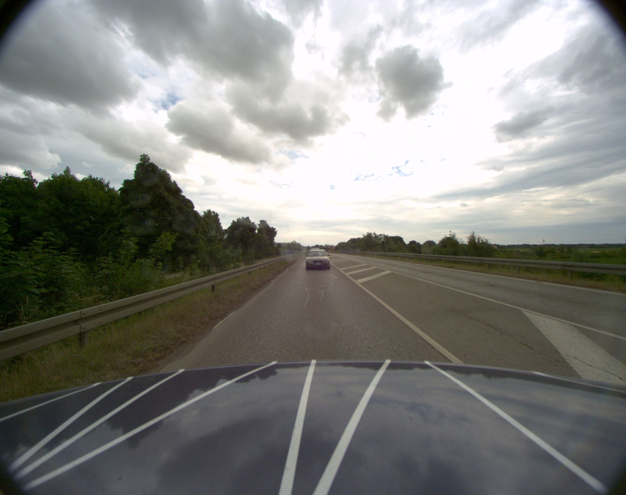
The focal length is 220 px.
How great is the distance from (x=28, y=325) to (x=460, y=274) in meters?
15.1

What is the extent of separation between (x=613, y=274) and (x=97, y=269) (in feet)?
49.1

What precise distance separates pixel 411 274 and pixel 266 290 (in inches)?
324

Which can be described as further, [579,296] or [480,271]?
[480,271]

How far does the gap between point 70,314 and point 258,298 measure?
14.3ft

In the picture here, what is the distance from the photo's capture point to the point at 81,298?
16.4 feet

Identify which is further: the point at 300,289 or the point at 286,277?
the point at 286,277

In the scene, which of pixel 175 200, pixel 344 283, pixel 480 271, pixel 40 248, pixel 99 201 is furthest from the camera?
pixel 99 201

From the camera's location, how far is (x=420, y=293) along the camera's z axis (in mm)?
7421

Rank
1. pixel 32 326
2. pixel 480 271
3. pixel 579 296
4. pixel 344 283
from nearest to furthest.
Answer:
1. pixel 32 326
2. pixel 579 296
3. pixel 344 283
4. pixel 480 271

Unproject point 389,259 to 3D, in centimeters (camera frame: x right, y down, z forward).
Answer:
(855, 115, 2509)

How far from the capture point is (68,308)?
4.77 m

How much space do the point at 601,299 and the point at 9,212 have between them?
28.4 metres

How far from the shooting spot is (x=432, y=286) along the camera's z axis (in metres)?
8.60

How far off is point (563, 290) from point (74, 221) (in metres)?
26.9

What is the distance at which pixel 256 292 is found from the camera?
8.30 meters

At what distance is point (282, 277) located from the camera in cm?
1276

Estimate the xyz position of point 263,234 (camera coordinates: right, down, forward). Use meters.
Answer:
(-9.37, -2.91, 40.80)

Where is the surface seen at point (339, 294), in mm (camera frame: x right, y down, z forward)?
(885, 1574, 7714)

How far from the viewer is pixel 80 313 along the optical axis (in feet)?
15.7

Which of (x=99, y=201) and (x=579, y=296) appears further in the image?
(x=99, y=201)

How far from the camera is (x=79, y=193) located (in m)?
15.9

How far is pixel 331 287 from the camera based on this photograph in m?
9.30
